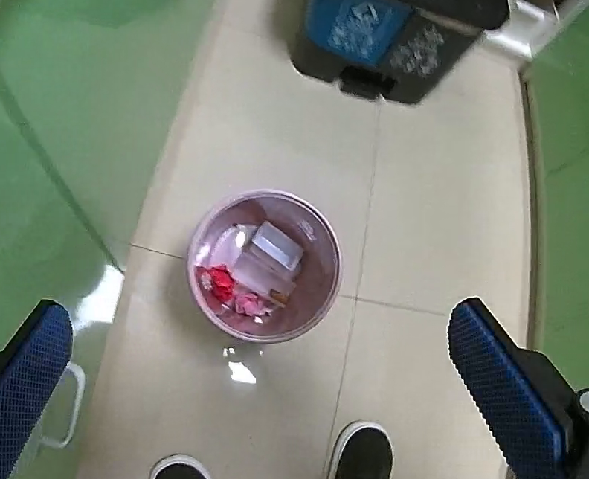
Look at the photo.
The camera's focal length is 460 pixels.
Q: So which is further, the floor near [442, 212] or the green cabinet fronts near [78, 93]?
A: floor
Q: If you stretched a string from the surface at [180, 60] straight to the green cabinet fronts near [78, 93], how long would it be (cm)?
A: 48.6
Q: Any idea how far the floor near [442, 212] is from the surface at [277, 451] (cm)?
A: 61.4
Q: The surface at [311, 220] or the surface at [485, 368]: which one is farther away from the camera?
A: surface at [311, 220]
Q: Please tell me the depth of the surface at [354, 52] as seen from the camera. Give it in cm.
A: 89.9
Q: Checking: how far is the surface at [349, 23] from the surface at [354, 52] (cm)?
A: 9.1
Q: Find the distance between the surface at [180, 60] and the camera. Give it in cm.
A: 76.8
